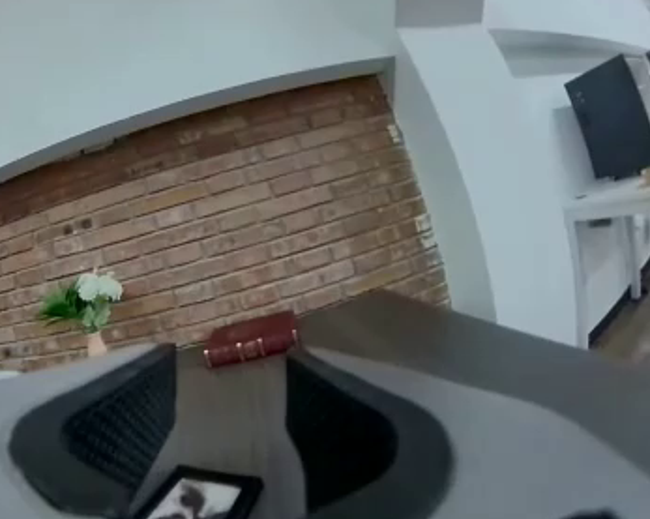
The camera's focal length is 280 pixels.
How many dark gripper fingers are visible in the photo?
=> There are two dark gripper fingers visible.
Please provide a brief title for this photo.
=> Gripper Above a Tabletop Indoors
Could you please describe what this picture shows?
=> The picture shows a robotic or hand-held gripper over a dark surface holding a dark red book and a black-framed picture, with white flowers and a brick wall beyond and a black object on a white table to the right.
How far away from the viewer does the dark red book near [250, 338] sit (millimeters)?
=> approx. 632 millimetres
